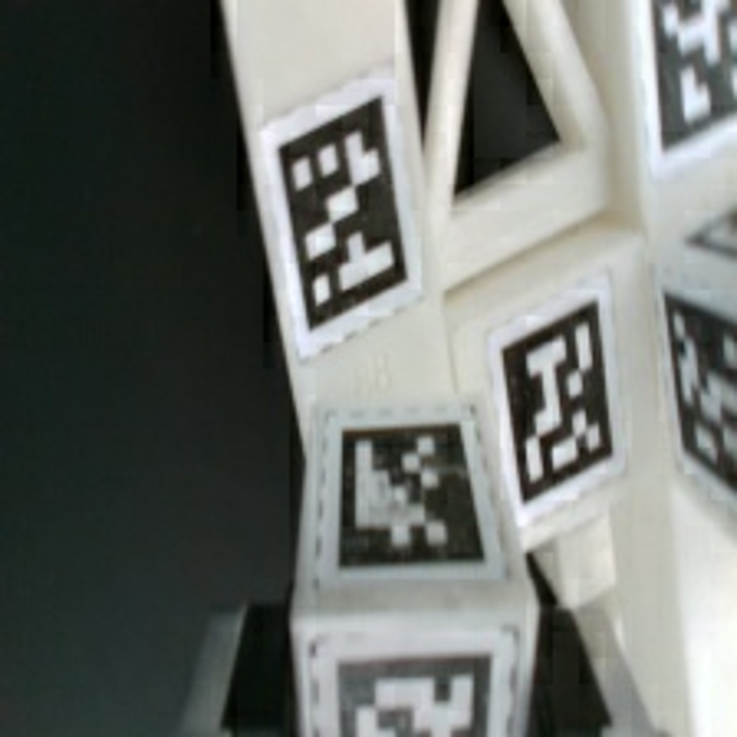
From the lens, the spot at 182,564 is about 21.0 cm away.
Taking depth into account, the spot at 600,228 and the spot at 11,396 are 20.4 cm apart.
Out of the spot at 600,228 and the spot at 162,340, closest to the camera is the spot at 600,228.
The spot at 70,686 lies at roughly 21.4 cm from the camera.
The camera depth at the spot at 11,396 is 19.6 cm.
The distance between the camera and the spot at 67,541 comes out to 20.5 cm.
